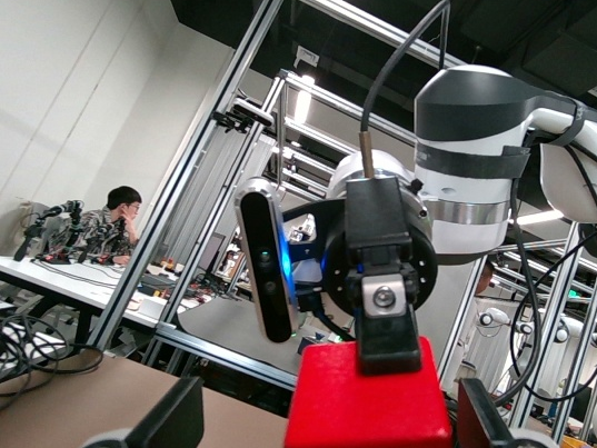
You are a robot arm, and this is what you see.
tool tip to the red block, in tool frame
Roughly is fine.
Right 1 centimeter / down 0 centimeters / back 2 centimeters
